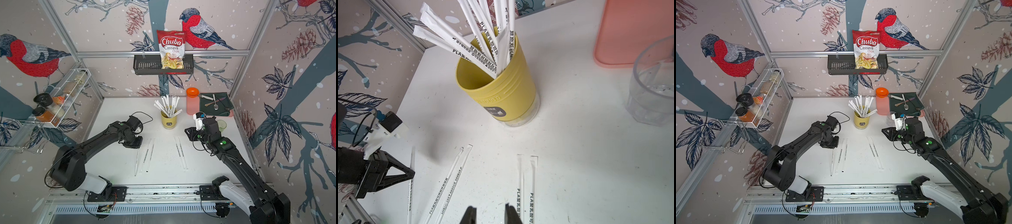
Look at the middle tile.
the storage container located at [502, 91] left or right of hand	right
gripper advance to level with the storage container located at [502, 91]	0.160 m
